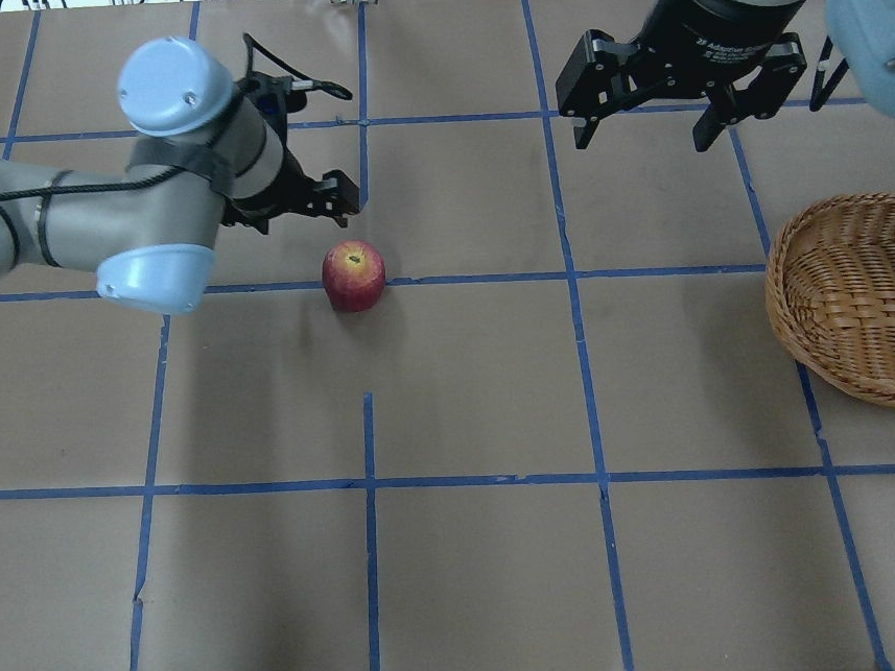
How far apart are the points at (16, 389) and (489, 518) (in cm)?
55.7
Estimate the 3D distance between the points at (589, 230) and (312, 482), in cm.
45.2
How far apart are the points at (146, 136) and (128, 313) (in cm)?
40.7
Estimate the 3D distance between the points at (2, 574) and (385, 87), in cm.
75.0
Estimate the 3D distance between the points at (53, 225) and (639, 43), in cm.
41.3
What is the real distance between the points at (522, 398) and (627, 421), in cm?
11.4
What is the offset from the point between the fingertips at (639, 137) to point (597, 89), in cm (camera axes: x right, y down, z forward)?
-4.5, -2.6, -3.9
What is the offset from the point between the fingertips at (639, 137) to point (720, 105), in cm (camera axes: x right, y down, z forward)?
2.9, -0.7, -6.5
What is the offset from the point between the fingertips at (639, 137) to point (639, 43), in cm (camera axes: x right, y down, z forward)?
-4.0, -3.8, -9.9
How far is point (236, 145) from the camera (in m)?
0.565
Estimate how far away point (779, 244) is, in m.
0.810
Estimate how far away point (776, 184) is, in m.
0.907
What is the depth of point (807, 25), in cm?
100.4
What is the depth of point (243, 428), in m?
0.821
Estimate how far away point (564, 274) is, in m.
0.873
